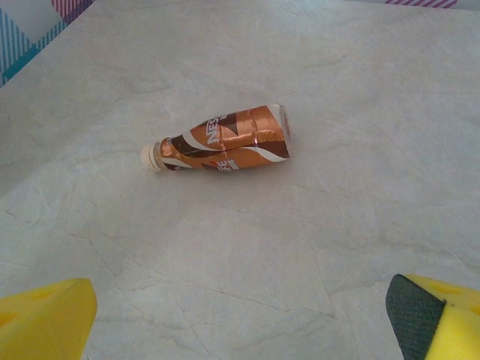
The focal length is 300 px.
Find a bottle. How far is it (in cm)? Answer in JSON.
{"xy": [250, 138], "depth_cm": 27.7}
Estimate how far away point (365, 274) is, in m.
0.251
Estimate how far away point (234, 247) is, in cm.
28.6
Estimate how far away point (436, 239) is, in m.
0.252
